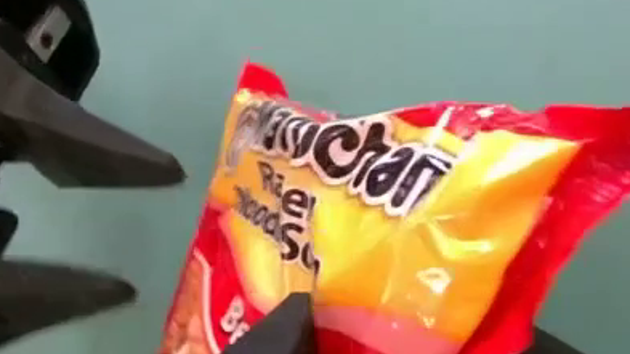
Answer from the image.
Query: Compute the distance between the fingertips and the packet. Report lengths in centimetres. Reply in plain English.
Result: About 3.6 cm from the packet.
